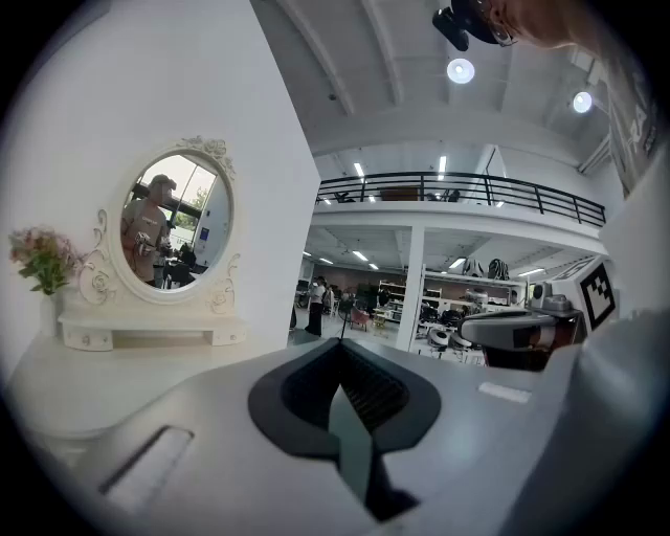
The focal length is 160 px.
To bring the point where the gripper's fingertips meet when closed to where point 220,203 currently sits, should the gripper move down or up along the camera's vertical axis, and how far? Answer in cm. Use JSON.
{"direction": "up", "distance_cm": 33.8}

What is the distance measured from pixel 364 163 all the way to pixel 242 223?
5308 millimetres

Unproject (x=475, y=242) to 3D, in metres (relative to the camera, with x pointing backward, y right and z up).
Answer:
(-2.810, 3.098, 0.505)

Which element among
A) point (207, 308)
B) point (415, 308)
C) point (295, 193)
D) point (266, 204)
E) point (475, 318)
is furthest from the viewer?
point (415, 308)

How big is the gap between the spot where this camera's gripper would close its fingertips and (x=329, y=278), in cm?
527.2

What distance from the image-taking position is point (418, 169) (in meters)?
4.224

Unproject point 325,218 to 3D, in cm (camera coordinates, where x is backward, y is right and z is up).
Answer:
(-347.1, -23.8, 105.8)

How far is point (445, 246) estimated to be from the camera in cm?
339.3

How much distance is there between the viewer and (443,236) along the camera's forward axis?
288.6 cm

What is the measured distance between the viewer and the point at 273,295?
40.11 inches

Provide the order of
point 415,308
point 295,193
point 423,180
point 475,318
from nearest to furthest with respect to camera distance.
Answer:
point 475,318 → point 295,193 → point 415,308 → point 423,180

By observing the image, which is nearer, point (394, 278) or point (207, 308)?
point (207, 308)

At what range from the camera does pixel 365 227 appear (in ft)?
10.456

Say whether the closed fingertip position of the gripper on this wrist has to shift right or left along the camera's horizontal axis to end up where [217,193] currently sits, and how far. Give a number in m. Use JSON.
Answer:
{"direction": "left", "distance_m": 0.548}

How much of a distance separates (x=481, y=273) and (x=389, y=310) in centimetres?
311.9

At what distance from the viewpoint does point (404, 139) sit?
3312 mm

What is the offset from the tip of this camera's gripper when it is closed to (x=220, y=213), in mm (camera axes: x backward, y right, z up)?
(-508, -540, 295)

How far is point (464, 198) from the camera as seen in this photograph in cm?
267.8

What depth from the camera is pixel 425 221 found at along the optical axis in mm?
2518

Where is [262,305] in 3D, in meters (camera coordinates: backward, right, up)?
(-0.930, -0.463, -0.253)

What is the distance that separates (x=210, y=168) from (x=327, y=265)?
15.672ft

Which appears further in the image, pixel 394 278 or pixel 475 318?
pixel 394 278

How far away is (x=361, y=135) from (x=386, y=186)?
5.997 feet

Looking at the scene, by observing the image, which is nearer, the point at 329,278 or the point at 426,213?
the point at 426,213

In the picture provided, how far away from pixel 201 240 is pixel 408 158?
5514 millimetres

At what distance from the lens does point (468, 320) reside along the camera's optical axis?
137 mm

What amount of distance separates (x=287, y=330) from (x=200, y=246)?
2.907 ft
